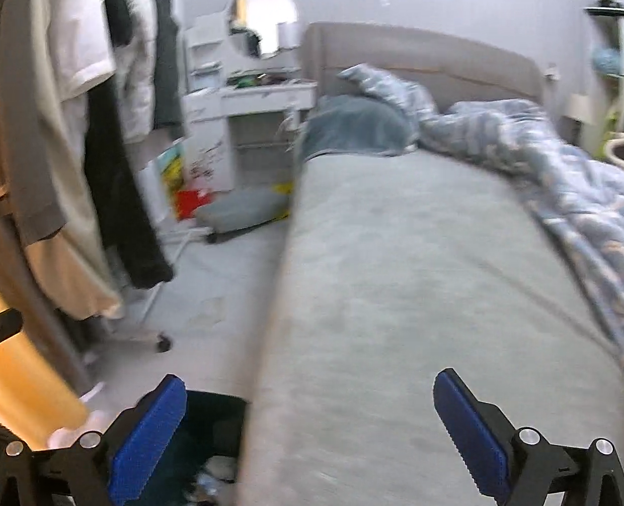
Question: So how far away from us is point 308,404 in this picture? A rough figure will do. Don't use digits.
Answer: Twenty-five centimetres.

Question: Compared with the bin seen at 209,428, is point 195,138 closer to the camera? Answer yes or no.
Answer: No.

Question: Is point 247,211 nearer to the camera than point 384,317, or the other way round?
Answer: Point 384,317.

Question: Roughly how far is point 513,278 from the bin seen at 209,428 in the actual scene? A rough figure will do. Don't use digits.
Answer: Fifty-seven centimetres.

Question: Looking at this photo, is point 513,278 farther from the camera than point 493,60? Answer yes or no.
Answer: No.

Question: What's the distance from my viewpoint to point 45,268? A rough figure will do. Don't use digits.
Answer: Forty-eight centimetres.

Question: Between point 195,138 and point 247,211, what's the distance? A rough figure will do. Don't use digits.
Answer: Fifty-eight centimetres.

